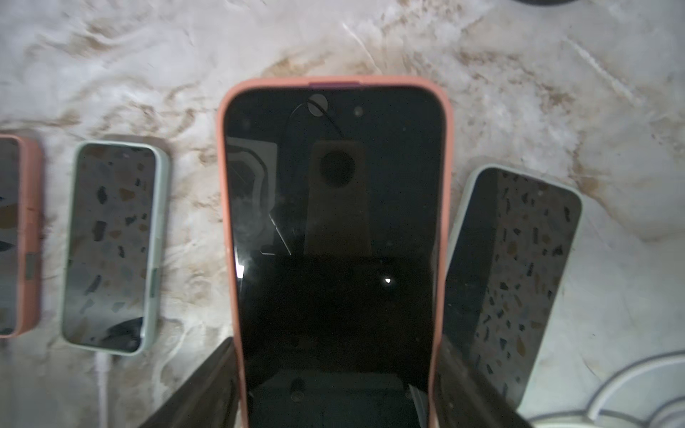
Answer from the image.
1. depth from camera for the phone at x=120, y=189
18.0 cm.
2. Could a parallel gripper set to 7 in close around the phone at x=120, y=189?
Yes.
